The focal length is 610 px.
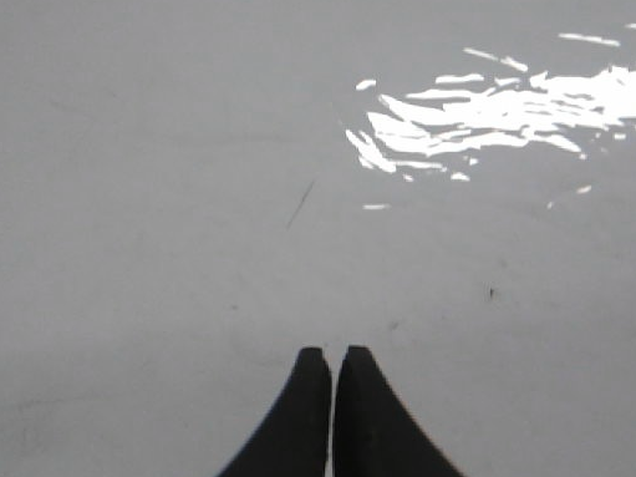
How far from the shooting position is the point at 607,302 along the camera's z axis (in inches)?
7.21

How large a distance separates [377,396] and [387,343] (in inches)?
3.58

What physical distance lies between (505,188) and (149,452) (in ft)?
0.43

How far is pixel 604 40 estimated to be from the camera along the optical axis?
206mm

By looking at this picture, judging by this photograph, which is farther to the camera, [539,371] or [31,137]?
[31,137]

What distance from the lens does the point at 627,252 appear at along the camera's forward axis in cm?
18.7

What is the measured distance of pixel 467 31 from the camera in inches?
8.23

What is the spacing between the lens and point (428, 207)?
19.4cm

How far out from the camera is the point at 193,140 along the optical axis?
20.2 cm

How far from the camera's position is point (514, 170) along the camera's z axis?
7.70 inches

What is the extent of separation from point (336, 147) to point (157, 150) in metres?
0.06

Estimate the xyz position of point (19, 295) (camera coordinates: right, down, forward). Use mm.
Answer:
(-91, 17, 191)

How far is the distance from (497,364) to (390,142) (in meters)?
0.08

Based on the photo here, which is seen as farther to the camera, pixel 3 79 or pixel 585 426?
pixel 3 79

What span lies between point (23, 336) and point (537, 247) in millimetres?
158

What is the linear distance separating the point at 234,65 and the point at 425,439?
6.21 inches

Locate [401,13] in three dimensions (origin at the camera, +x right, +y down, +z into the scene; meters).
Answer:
(0.029, -0.079, 0.212)

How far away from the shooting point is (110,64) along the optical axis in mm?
210

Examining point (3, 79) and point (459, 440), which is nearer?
point (459, 440)

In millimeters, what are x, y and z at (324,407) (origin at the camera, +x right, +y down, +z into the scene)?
(1, 24, 90)

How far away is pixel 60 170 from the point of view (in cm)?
20.1
